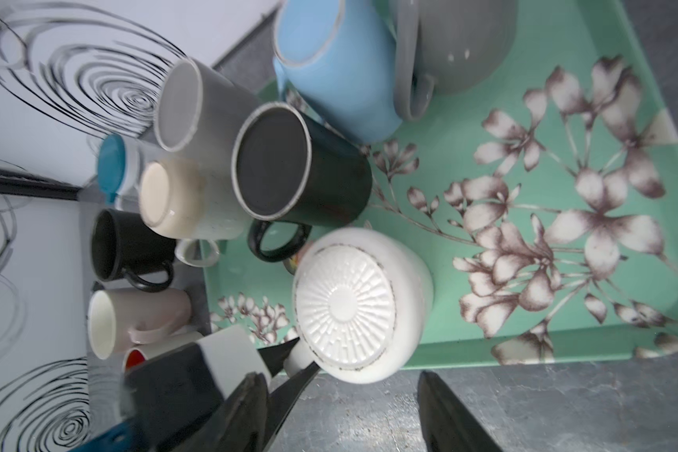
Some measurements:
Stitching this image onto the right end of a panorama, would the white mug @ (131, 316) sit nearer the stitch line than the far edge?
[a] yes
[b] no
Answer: [a] yes
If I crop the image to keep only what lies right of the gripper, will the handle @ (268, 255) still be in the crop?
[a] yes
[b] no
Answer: [b] no
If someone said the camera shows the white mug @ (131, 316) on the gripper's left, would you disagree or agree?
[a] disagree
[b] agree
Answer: [b] agree
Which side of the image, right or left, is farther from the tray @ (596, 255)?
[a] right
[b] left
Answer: [b] left
